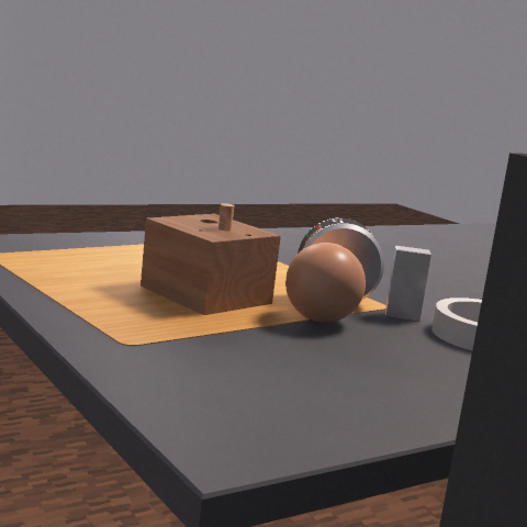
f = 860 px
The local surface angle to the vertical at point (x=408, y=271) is 0°.
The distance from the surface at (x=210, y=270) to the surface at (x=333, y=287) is 4.4 inches.
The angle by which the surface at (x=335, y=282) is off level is 74°.
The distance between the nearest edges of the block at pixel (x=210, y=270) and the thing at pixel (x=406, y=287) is 4.5 inches.
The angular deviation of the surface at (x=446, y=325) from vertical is 0°.
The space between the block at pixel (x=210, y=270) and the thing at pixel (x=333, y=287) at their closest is 0.8 inches.
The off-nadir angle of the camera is 76°.
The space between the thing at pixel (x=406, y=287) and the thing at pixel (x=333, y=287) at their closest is 1.6 inches.
